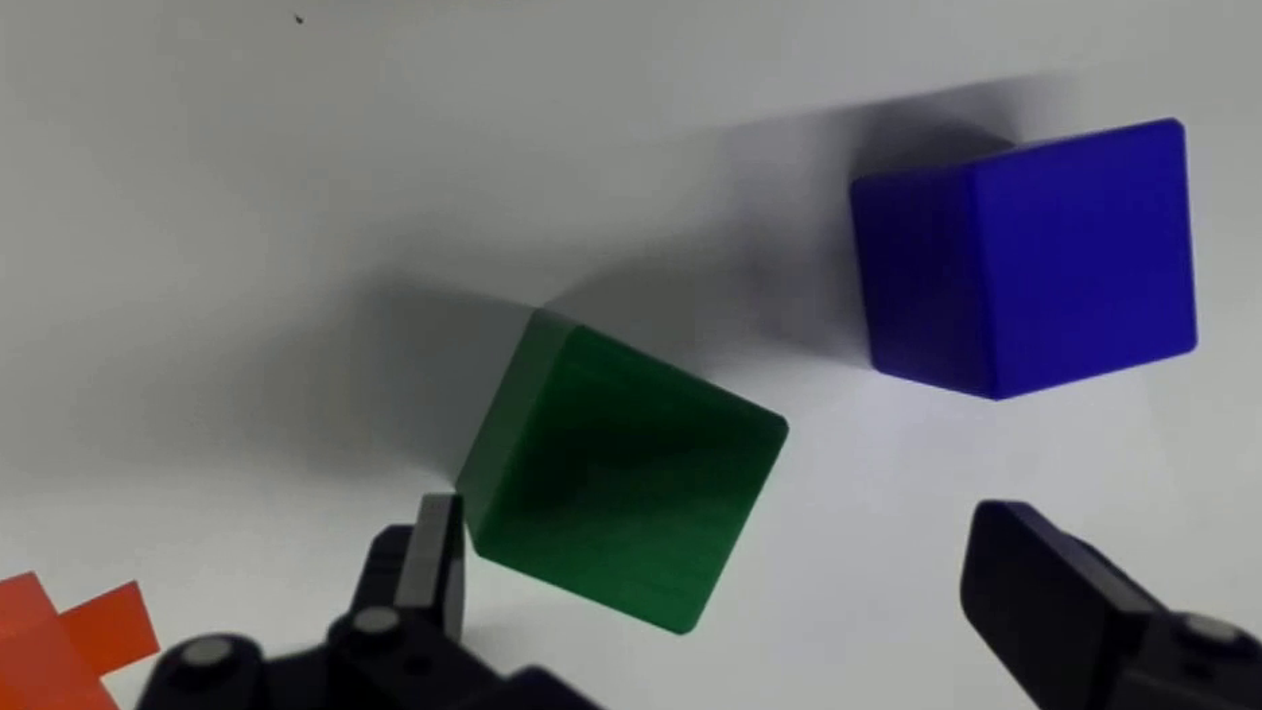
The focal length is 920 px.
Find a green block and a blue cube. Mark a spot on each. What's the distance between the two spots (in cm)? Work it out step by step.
Green block: at (625, 454), depth: about 17.9 cm
Blue cube: at (1025, 243), depth: about 18.7 cm
Gap across the image: about 9.2 cm
Depth gap = 18.7 - 17.9 = 0.8 cm
Distance = sqrt(gap across the image^2 + depth gap^2) = sqrt(9.2^2 + 0.8^2) = 9.2 cm
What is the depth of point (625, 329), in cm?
22.6
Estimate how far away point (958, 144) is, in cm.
23.3
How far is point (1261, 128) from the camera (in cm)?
24.7
